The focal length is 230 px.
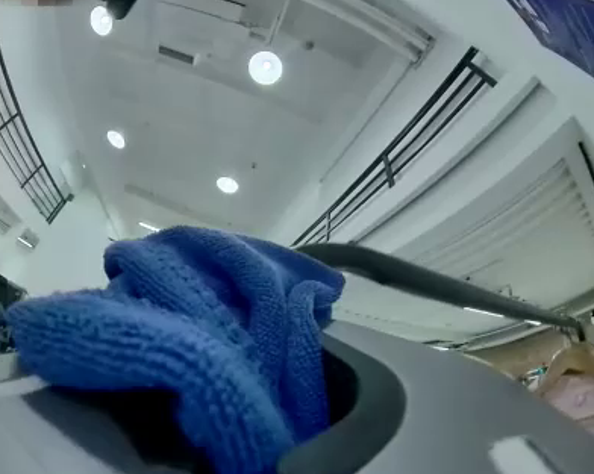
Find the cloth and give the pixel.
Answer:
(203, 347)

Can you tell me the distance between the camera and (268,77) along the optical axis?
2905 millimetres

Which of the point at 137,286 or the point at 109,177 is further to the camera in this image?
the point at 109,177

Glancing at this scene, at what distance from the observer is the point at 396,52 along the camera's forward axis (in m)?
2.39

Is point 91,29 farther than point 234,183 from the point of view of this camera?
No

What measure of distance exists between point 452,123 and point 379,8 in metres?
1.70

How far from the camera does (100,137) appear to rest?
401.2 centimetres

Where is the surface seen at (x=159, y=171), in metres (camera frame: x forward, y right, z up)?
(4.925, -3.418, 1.559)

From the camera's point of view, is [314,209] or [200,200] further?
[200,200]

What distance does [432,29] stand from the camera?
1.89 meters

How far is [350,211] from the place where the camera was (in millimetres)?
2880

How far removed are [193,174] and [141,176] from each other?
1.64 metres

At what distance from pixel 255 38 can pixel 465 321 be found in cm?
593.4

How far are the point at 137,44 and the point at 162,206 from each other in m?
4.53

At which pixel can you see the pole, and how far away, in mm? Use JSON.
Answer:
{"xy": [435, 280], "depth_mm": 184}

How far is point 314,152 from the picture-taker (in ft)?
13.95

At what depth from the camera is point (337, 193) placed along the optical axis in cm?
338.2

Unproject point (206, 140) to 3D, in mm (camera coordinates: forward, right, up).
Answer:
(4137, -1827, 1954)

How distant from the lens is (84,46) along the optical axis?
7.330 feet
